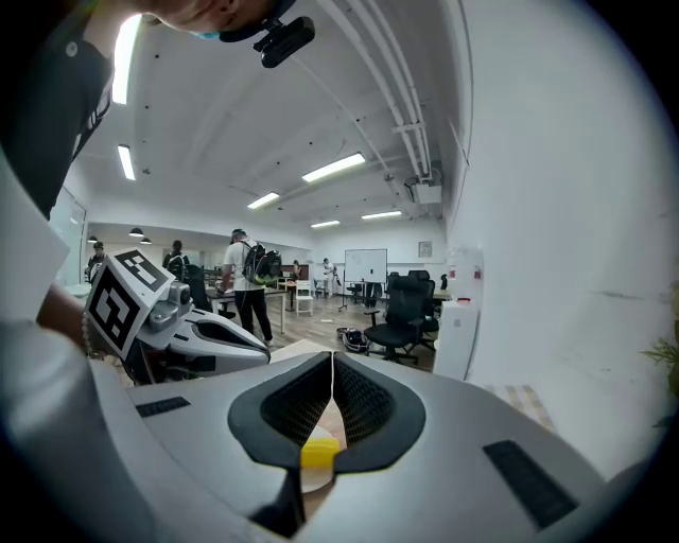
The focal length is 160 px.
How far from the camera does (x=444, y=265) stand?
15.215 feet

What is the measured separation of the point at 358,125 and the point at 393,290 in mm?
2239

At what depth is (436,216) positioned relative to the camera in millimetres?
4722

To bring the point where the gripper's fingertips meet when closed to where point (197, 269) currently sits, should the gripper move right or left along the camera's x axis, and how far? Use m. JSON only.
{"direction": "left", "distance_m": 1.682}

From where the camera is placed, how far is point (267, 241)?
498.3 centimetres

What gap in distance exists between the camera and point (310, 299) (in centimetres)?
379.6

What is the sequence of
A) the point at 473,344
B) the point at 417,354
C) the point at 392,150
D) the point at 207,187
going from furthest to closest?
the point at 207,187
the point at 392,150
the point at 417,354
the point at 473,344

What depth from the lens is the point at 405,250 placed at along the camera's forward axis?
16.614 ft

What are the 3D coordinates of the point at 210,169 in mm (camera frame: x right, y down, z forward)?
(-3214, -2586, 2962)

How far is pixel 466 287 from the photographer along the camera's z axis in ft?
3.60

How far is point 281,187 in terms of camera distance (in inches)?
163.21

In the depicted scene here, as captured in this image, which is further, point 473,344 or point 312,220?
point 312,220

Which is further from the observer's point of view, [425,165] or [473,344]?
[425,165]

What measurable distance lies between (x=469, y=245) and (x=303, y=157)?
3454 millimetres

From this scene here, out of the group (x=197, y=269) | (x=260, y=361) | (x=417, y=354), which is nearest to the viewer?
(x=260, y=361)

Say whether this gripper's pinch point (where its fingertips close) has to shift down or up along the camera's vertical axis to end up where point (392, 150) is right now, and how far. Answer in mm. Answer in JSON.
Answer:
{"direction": "up", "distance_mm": 2452}

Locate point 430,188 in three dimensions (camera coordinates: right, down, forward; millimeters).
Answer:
(1914, -1732, 2823)

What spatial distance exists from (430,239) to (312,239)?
13.820 ft

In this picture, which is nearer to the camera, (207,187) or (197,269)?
(197,269)

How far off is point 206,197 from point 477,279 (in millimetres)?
6036

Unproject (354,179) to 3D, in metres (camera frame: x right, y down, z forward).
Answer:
(0.423, -2.311, 3.675)

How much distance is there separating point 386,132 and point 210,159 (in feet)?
12.61

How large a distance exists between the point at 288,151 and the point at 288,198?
192.5 cm

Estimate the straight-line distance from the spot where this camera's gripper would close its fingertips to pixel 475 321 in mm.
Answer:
1438

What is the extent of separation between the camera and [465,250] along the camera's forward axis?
43.41 inches

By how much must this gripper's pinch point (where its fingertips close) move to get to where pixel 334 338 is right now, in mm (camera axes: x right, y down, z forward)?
(-48, 1064, 2413)

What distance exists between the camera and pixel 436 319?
198.6 centimetres
